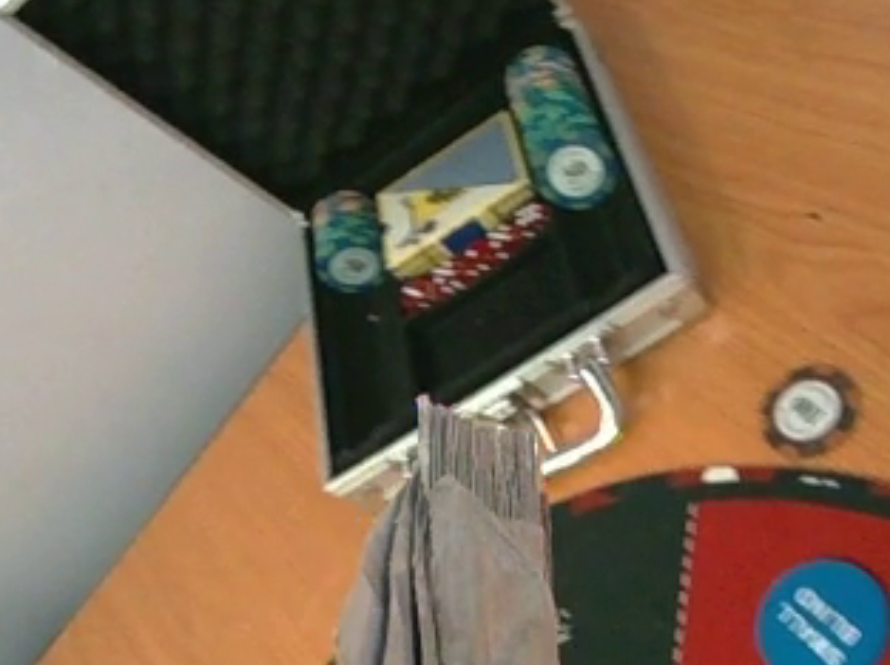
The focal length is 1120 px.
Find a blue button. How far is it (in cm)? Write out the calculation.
Pixel: (823, 618)
Endpoints: (757, 626), (888, 626)
Apparent size = 888 − 757 = 131 px
True size ≈ 4.7 cm
Distance = focal length × true size / apparent size = 1120 × 4.7 / 131 = 40.2 cm
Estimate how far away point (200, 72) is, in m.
0.585
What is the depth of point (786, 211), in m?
0.500
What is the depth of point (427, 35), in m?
0.605
